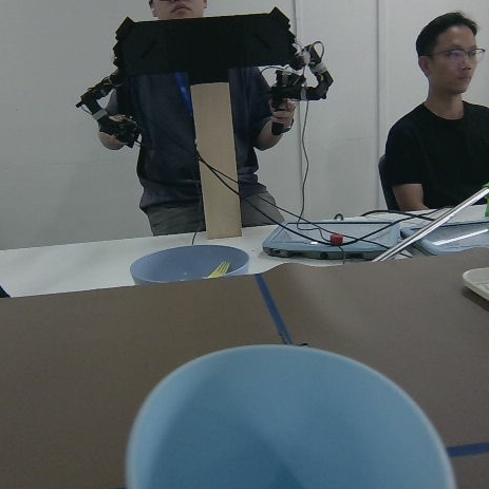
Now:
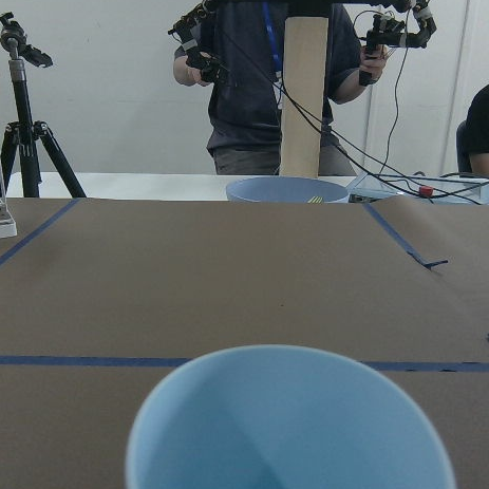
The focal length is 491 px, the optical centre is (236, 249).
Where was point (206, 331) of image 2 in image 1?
[52, 464]
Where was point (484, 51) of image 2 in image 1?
[400, 82]
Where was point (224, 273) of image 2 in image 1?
[93, 384]
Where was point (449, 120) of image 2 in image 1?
[377, 150]
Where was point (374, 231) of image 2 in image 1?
[255, 310]
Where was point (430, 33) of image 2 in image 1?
[328, 85]
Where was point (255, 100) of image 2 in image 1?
[178, 158]
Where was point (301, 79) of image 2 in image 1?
[211, 142]
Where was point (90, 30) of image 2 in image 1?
[17, 99]
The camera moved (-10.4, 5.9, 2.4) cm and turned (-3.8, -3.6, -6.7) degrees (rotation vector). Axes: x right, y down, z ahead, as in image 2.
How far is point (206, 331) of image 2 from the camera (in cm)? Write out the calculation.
Same point in image 1: (52, 464)
Lens distortion: small
Without the rotation = (52, 464) rotated by (3.8, 3.6, 6.7) degrees = (70, 402)
Parallax in x = 70 - 206 = -136 px
Pixels from centre = 70 - 236 = -166 px
Depth = (focal length * move right - pixels from centre * move ahead) / parallax = (491 * (-10.4) - (-166) * 2.4) / (-136) = (-5106.4 - (-398.4)) / (-136) = -4708 / (-136) = 34.6 cm
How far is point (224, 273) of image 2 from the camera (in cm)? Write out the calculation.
Same point in image 1: (93, 384)
Lens distortion: small
Without the rotation = (93, 384) rotated by (3.8, 3.6, 6.7) degrees = (115, 332)
Parallax in x = 115 - 224 = -109 px
Pixels from centre = 115 - 236 = -121 px
Depth = (focal length * move right - pixels from centre * move ahead) / parallax = (491 * (-10.4) - (-121) * 2.4) / (-109) = (-5106.4 - (-290.4)) / (-109) = -4816 / (-109) = 44.2 cm
